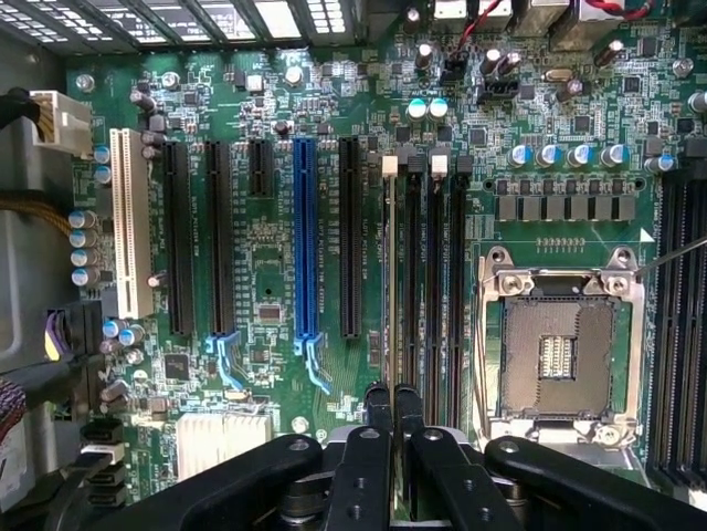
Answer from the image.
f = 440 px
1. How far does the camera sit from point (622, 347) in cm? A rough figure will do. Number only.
20
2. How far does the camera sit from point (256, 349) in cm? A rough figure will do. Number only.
21
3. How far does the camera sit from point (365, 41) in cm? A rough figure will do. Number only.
19
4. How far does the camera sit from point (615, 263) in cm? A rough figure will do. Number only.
20
